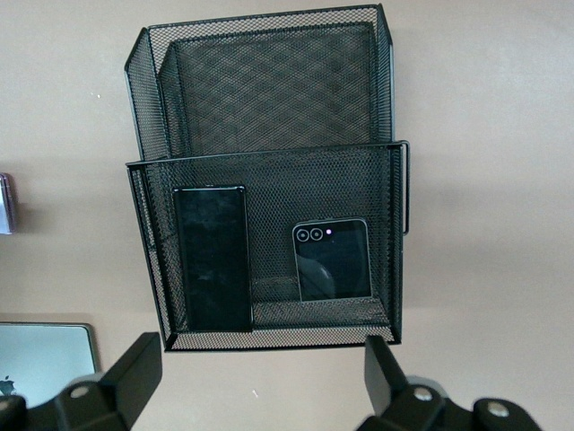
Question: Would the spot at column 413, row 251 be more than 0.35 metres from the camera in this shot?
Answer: yes

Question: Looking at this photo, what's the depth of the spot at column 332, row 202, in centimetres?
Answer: Somewhere near 46.4 centimetres.

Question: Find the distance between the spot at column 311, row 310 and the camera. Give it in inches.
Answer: I'd estimate 16.0 inches.

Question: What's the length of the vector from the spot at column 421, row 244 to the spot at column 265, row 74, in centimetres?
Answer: About 30.5 centimetres apart.

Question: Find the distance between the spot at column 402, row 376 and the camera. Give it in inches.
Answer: Estimated at 4.6 inches.

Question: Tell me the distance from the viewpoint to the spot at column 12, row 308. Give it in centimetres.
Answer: 54.0 centimetres from the camera.

